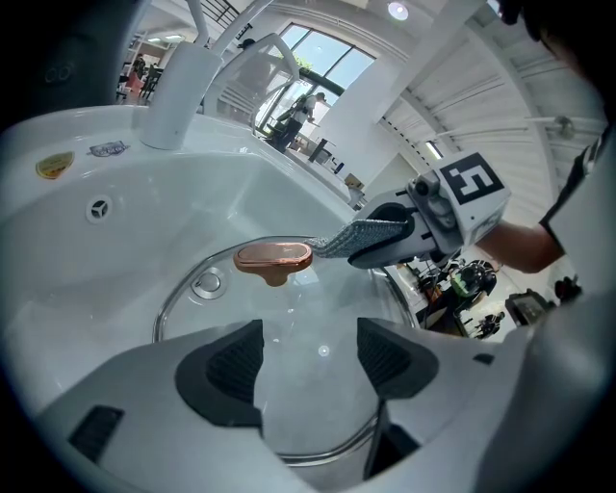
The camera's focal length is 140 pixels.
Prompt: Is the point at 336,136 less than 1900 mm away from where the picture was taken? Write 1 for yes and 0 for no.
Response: 0

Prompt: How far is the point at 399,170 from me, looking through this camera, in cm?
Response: 348.6 cm

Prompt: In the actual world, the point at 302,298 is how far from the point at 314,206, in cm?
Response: 19.9 cm

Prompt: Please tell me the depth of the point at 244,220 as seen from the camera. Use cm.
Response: 32.1 cm

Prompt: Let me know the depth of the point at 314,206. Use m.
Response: 0.314 m

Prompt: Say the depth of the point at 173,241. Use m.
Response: 0.172 m

